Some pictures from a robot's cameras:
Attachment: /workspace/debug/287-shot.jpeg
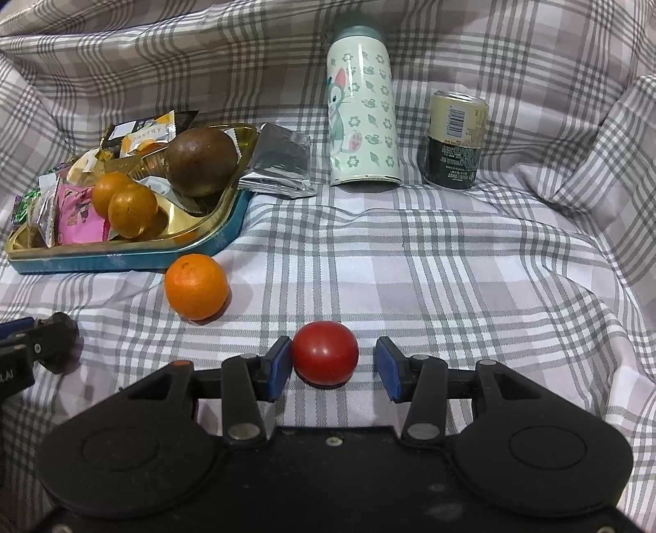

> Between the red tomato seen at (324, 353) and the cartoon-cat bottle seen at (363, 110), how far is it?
8 in
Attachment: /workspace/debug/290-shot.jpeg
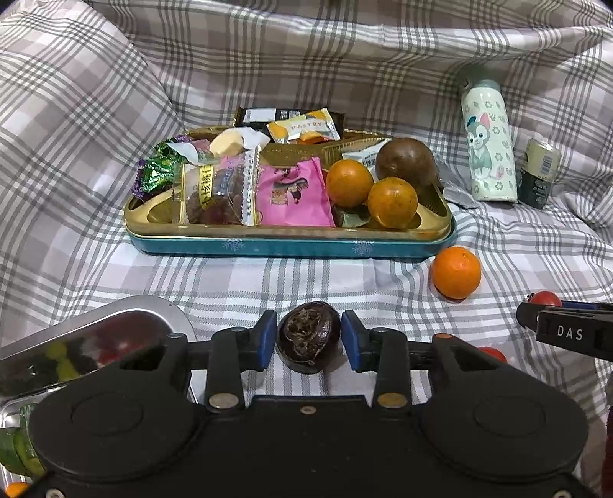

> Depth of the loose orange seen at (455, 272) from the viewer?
7 in
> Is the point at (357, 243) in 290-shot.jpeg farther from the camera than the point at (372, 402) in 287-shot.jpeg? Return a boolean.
true
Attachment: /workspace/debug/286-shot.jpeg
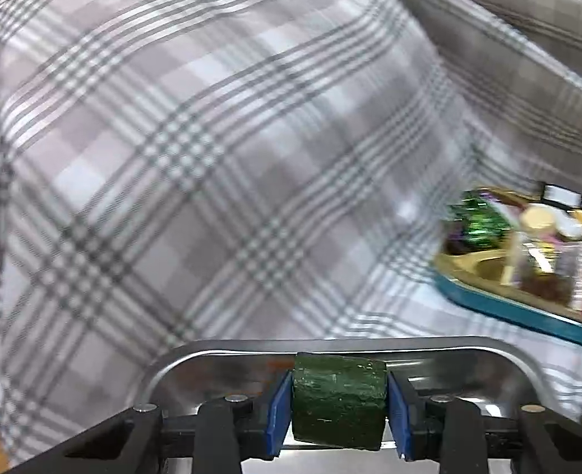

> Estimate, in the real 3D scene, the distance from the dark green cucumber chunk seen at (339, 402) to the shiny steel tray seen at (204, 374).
6 in
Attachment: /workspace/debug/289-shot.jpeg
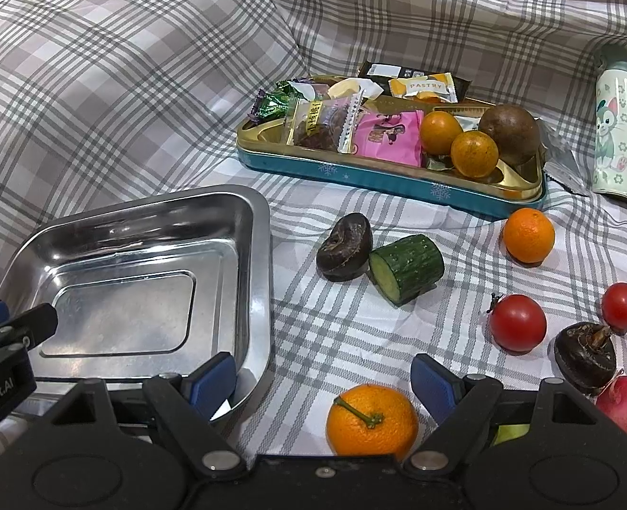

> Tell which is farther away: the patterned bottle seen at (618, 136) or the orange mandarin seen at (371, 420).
the patterned bottle
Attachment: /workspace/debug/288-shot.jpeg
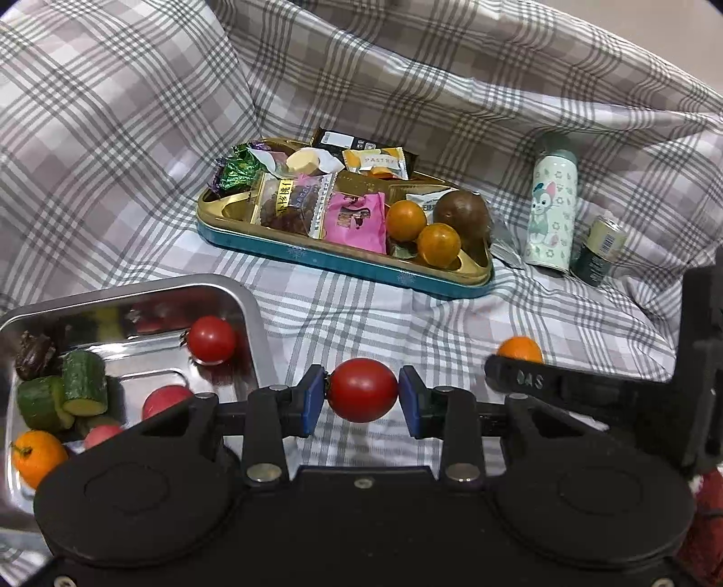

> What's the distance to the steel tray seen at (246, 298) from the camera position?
9 in
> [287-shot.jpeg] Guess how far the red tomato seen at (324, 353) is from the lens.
5 in
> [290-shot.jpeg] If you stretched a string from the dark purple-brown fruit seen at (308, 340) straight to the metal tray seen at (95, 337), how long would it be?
5 in
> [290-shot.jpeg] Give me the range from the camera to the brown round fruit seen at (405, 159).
9 in
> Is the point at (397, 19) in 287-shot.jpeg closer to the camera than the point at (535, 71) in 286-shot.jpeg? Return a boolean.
true
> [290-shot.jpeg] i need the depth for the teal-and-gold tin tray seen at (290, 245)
8 in
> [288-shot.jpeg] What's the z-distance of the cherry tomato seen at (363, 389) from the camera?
5 in
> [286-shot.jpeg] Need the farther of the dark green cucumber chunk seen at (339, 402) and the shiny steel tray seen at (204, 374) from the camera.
the shiny steel tray
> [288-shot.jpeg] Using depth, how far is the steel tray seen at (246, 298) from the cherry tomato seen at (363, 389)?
5 in
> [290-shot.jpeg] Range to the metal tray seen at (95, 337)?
5 in
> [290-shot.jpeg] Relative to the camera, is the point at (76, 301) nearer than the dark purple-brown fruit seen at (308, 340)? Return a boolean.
false
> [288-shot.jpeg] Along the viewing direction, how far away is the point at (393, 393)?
6 in
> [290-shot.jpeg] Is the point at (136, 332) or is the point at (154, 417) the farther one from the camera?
the point at (136, 332)
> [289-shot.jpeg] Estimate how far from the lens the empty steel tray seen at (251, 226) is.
9 in
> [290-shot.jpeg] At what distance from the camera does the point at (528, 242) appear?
10 in
